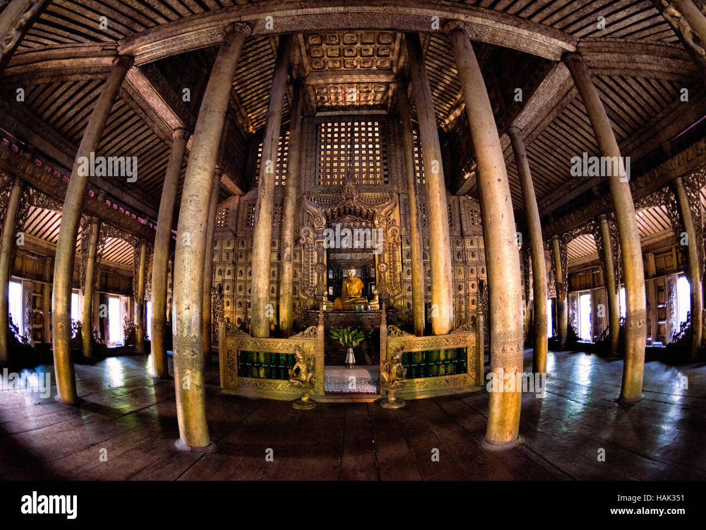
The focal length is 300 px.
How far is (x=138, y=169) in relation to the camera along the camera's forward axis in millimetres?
12397

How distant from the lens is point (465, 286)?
14.8m

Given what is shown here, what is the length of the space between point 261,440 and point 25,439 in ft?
10.2

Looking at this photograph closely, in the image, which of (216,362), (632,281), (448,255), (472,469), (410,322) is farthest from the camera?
(410,322)

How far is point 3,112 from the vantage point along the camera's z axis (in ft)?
26.1

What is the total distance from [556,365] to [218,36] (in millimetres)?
12456

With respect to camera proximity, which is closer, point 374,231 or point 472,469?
point 472,469

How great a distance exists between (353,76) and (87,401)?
46.5 ft

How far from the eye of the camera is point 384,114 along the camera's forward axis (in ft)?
51.7

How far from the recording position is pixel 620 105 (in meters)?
9.07

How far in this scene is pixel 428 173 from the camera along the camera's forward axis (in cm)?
807

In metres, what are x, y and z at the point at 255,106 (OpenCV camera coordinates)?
(-4.47, -7.25, 13.92)

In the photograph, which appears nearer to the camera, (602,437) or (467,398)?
(602,437)

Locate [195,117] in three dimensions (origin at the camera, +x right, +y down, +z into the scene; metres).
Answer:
(-5.01, -4.68, 9.67)

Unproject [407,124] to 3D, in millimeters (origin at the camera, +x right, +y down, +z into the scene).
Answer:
(2126, -5489, 11875)

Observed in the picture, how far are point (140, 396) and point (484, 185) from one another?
25.2ft

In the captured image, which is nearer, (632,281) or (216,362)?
(632,281)

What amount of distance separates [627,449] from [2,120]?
14494mm

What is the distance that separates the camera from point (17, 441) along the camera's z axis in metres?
3.95

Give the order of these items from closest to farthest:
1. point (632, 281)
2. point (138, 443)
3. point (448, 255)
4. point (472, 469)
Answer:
point (472, 469)
point (138, 443)
point (632, 281)
point (448, 255)

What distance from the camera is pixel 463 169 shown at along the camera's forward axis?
1373cm

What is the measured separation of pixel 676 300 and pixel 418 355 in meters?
15.0

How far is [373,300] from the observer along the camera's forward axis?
13969mm
